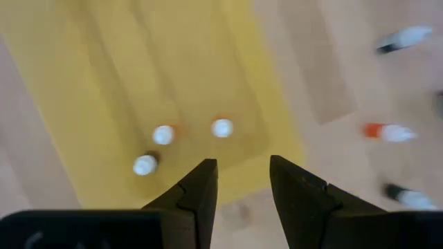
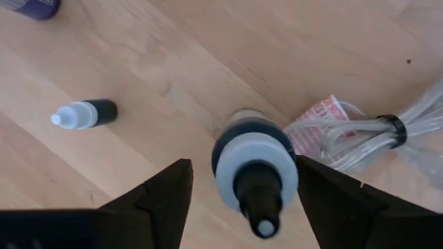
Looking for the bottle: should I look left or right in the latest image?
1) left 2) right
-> 1
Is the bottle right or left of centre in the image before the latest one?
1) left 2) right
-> 2
